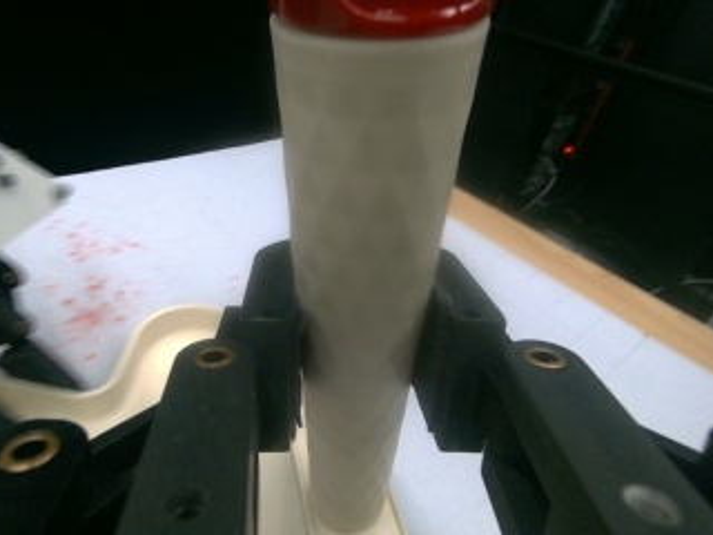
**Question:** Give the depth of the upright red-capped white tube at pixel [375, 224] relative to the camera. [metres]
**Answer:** 0.068

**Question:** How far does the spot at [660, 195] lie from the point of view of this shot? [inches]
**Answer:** 64.2

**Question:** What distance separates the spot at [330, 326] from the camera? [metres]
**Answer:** 0.082

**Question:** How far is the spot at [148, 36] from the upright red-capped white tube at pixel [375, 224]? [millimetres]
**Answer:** 1061

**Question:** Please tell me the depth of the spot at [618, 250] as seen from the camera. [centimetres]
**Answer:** 178.8

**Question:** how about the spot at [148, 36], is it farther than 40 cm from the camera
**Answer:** yes

